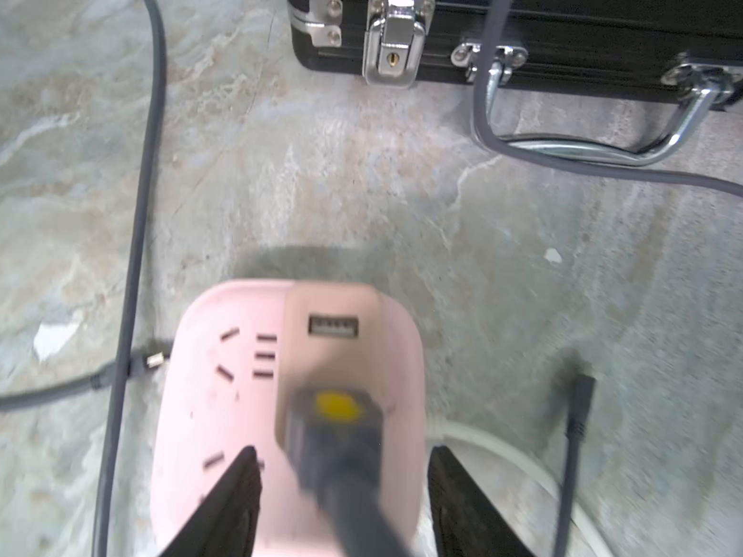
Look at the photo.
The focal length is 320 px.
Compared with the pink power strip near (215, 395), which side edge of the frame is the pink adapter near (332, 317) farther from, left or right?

left

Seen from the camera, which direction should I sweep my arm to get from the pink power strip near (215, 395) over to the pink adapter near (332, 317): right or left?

right

